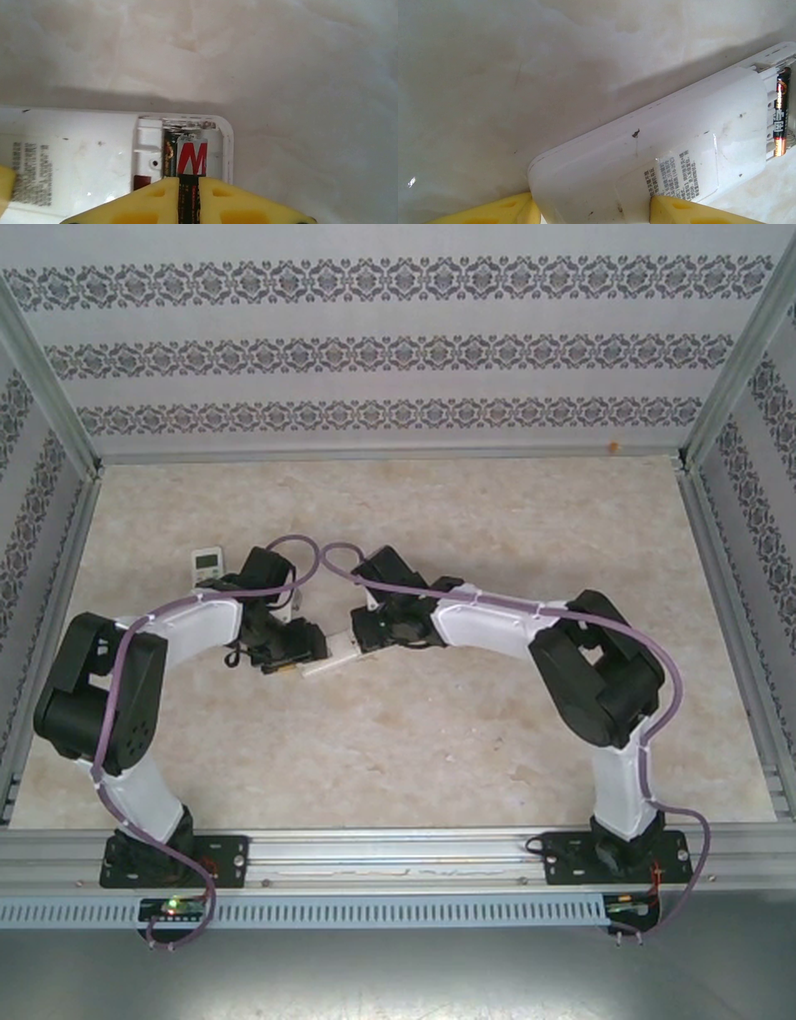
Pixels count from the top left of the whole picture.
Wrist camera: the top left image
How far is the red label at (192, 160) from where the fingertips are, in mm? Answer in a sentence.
Measured from the fingertips, the red label at (192, 160) is 10 millimeters away.
